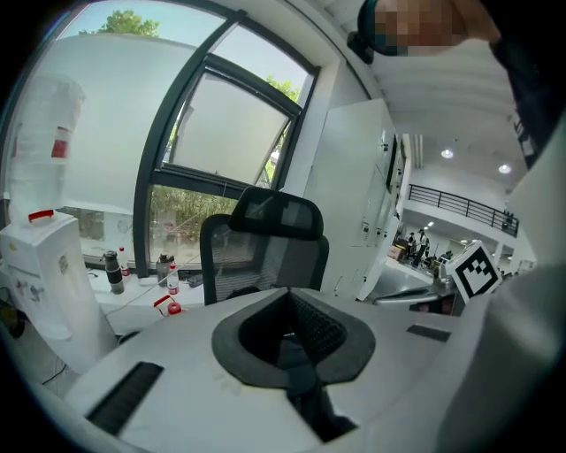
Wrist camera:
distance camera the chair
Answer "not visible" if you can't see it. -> 48.6 centimeters
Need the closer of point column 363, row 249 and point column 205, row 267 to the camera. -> point column 205, row 267
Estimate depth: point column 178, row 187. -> 67.3 centimeters
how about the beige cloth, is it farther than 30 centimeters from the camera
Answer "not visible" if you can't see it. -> not visible
